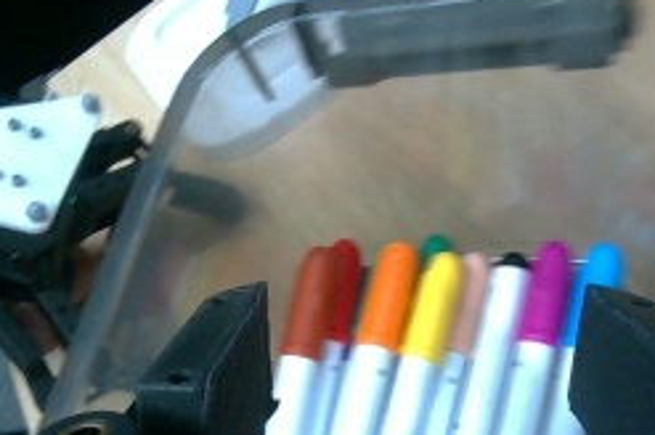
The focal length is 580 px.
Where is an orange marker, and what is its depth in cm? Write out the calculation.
Location: (364, 393)
Opposite edges: (334, 420), (375, 430)
Span in the image = sqrt((375 - 334)**2 + (430 - 420)**2) = 42 px
True span ~ 1.6 cm
Depth = focal length * true span / span in the image = 580 * 1.6 / 42 = 22.1 cm
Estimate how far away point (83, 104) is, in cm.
21.7
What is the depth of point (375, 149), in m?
0.314
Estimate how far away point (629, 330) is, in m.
0.088
